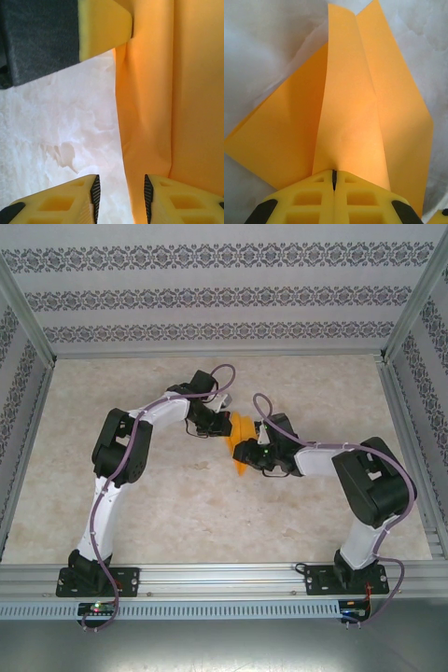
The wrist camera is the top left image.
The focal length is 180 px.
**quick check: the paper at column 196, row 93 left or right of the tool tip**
right

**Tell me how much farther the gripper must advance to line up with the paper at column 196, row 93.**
15 mm

